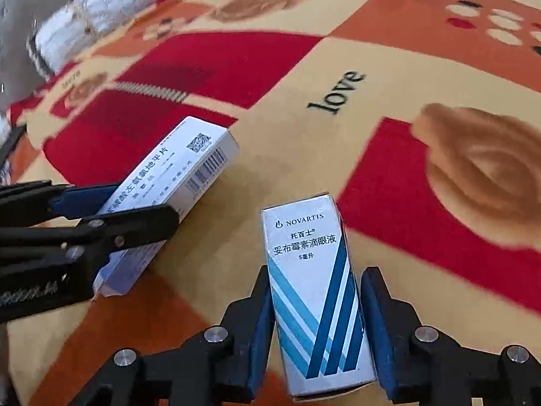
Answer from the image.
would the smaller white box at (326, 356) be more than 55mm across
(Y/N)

N.

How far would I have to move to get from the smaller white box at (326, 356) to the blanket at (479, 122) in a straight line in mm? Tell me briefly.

Approximately 180mm.

